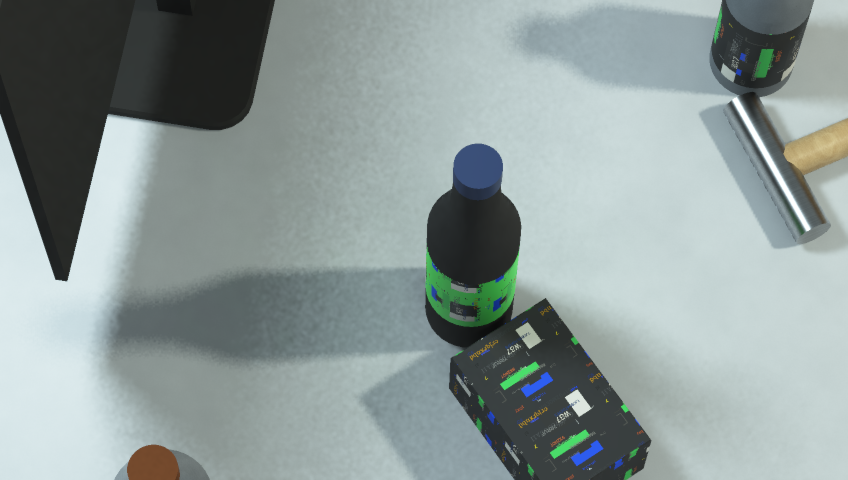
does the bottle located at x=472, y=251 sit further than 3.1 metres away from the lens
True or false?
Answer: False
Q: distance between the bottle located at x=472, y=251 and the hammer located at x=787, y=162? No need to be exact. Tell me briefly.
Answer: 0.3 metres
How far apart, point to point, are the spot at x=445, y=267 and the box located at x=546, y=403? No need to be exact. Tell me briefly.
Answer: About 0.1 metres.
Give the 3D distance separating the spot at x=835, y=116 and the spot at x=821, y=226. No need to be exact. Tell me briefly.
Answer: About 0.1 metres.
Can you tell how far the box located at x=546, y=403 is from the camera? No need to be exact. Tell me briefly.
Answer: Approximately 1.7 metres.
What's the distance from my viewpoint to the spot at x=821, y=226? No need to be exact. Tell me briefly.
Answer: Maybe 1.7 metres.
